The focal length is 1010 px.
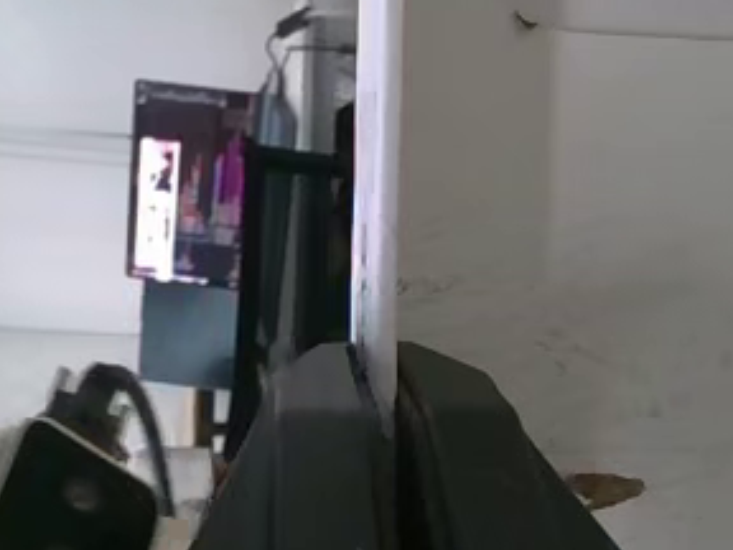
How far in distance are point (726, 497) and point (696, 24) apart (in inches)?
2.21

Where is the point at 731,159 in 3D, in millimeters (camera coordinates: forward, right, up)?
(123, 43, 14)

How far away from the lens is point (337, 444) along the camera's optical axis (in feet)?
0.246

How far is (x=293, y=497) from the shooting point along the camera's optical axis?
7.0 cm

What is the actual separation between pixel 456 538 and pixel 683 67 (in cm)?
7.6

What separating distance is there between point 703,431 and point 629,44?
46 mm

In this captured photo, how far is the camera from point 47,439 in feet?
0.704

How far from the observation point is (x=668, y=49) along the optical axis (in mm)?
123

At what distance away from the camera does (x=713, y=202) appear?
122 millimetres

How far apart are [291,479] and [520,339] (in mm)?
51

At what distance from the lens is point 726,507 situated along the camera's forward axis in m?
0.121

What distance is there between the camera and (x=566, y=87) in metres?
0.121

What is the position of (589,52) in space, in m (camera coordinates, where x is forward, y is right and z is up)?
(0.122, 0.026, 0.026)

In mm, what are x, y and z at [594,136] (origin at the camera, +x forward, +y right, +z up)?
(121, 26, 16)

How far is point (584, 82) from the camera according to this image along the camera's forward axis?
0.397 ft

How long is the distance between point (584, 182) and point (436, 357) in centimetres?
4.0

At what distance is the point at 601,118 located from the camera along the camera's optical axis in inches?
4.76
